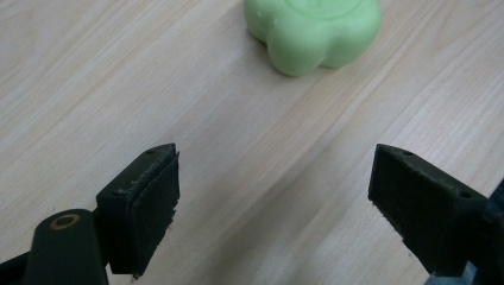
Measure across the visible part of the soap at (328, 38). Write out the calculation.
True size ≈ 5.5 cm
Opposite edges: (257, 38), (373, 38)
Size in pixels = 373 - 257 = 116 px
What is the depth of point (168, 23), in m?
0.15
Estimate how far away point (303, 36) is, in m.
0.11
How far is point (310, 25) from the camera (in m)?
0.11
